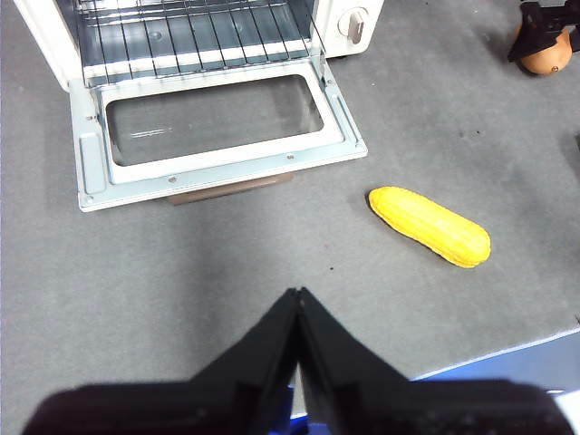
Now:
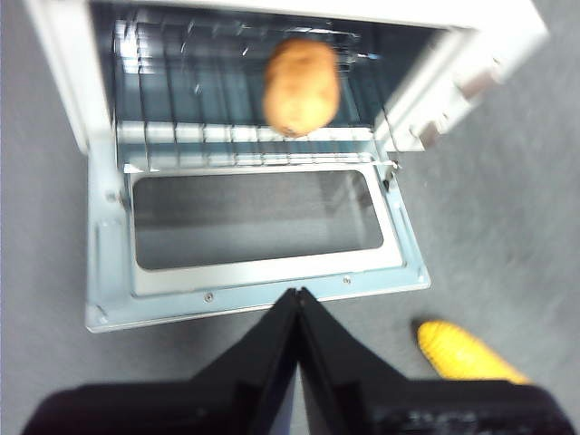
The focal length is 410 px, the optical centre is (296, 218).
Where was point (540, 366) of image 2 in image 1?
[496, 220]
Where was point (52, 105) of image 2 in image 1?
[43, 68]
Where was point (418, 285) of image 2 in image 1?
[358, 155]
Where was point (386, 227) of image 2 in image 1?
[325, 113]
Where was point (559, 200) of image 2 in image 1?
[511, 80]
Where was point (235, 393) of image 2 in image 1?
on the gripper
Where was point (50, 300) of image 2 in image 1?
[56, 207]
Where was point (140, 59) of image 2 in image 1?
[102, 13]
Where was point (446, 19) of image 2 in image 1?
out of view
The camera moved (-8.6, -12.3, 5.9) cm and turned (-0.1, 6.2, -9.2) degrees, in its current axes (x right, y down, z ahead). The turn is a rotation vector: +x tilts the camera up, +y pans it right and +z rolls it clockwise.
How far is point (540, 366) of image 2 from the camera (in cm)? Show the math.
Same point in image 1: (496, 220)
Lens distortion: small
Without the rotation = (496, 220) rotated by (0.1, -6.2, 9.2) degrees = (441, 246)
Parallax in y = 246 − 366 = -120 px
Pixels from centre = 246 − 218 = 28 px
Depth = (focal length × move down − pixels from centre × move ahead) ÷ parallax = (410 × (-12.3) − 28 × 5.9) ÷ (-120) = (-5043 − 165.2) ÷ (-120) = -5208.2 ÷ (-120) = 43.4 cm
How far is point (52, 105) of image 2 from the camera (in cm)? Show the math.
Same point in image 1: (43, 68)
Lens distortion: small
Without the rotation = (43, 68) rotated by (0.1, -6.2, 9.2) degrees = (8, 11)
Parallax in y = 11 − 105 = -94 px
Pixels from centre = 11 − 218 = -207 px
Depth = (focal length × move down − pixels from centre × move ahead) ÷ parallax = (410 × (-12.3) − (-207) × 5.9) ÷ (-94) = (-5043 − (-1221.3)) ÷ (-94) = -3821.7 ÷ (-94) = 40.7 cm
